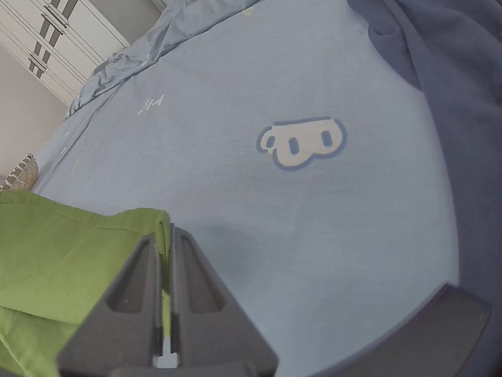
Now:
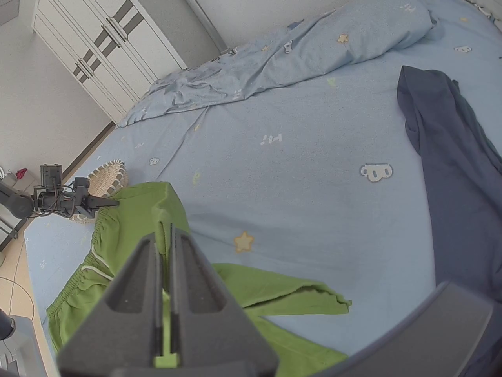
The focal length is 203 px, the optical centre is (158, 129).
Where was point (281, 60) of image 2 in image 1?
[192, 6]
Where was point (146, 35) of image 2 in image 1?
[83, 17]
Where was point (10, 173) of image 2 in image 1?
out of view
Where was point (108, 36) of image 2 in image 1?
[50, 25]
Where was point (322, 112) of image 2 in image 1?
[224, 52]
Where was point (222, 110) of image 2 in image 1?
[130, 81]
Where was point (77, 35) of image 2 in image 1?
[23, 28]
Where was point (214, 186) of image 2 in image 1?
[79, 176]
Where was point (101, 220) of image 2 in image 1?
out of view
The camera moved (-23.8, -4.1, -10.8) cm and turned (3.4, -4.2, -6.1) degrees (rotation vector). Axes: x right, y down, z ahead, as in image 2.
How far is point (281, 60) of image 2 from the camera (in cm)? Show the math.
Same point in image 1: (192, 6)
Lens distortion: too large to triangulate
Depth ≈ 55.4 cm
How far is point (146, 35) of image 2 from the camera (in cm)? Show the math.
Same point in image 1: (83, 17)
Lens distortion: too large to triangulate
Depth ≈ 140.3 cm
